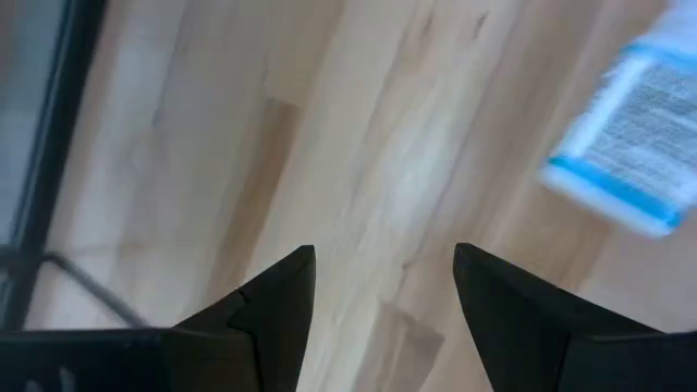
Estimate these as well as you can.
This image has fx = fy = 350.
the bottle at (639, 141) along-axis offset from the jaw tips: 2.7cm
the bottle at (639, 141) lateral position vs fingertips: 9.1cm to the right
